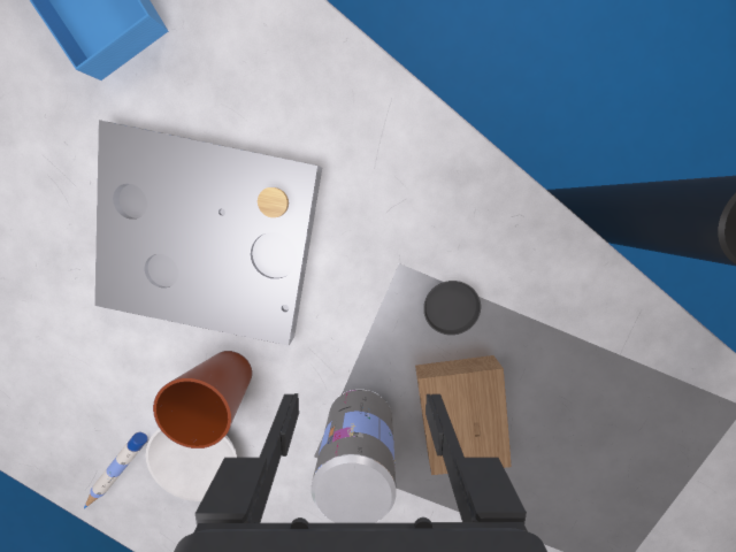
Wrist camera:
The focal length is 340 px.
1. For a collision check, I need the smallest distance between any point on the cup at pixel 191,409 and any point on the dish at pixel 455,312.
8.0 inches
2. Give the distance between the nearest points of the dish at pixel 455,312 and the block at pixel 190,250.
5.1 inches
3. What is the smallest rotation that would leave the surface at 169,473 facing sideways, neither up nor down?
41°
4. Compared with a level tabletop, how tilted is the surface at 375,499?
0°
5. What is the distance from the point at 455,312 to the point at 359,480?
7.3 inches
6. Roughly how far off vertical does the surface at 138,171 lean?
90°
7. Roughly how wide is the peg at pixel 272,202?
1.1 inches
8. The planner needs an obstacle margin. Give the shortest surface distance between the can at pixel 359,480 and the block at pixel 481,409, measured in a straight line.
1.3 inches
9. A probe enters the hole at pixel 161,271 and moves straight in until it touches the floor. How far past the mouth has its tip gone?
0.2 inches
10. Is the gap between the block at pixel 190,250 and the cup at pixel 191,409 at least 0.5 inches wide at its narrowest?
yes
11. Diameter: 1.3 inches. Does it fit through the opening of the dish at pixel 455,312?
yes
